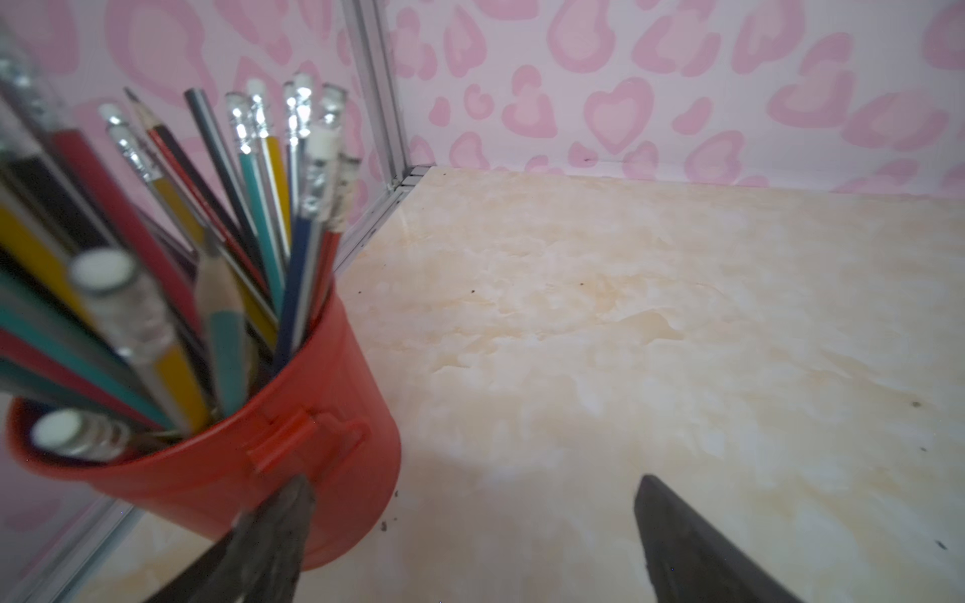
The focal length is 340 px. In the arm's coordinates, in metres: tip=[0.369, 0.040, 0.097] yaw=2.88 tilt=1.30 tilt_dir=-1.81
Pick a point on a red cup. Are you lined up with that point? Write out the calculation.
Red cup: pixel (323, 417)
Where the gripper would land, going straight down: (480, 576)
Gap right in the image ≈ -0.048 m
Gap up in the image ≈ 0.023 m
Image right, in the arm's axes = (cos(yaw), sin(yaw)) = (cos(2.88), sin(2.88)) = (-0.966, 0.259)
Image up, in the arm's axes = (-sin(yaw), cos(yaw)) = (-0.259, -0.966)
Move = gap right × image right + gap up × image up = -0.048 × (-0.966, 0.259) + 0.023 × (-0.259, -0.966) = (0.040, -0.035) m
New position = tip + move = (0.369, 0.040) + (0.040, -0.035) = (0.409, 0.005) m
Length of the move = √(0.040² + (-0.035)²) = 0.053 m
Lined up (within 0.02 m)? 0.053 ≥ 0.02, so no
